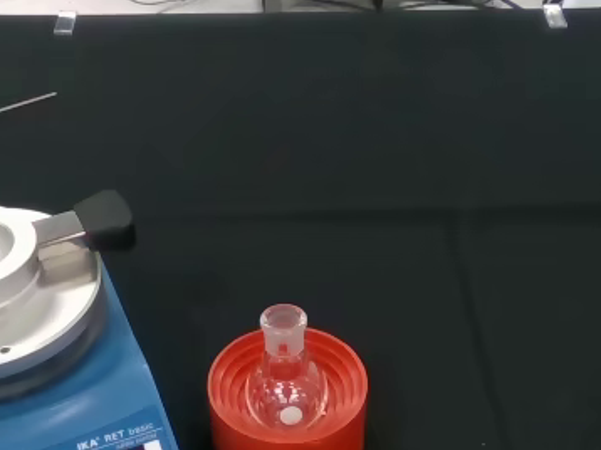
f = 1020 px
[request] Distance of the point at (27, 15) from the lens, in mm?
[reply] Seen from the camera, the point at (27, 15) lies at a depth of 1046 mm.
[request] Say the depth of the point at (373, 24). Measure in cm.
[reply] The point at (373, 24) sits 104.4 cm from the camera.
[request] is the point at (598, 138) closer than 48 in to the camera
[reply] Yes
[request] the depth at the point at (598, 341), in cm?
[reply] The point at (598, 341) appears at a camera distance of 69.7 cm.
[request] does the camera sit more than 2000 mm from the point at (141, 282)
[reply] No
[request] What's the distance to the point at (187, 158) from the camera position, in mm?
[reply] The z-distance from the camera to the point at (187, 158) is 858 mm.
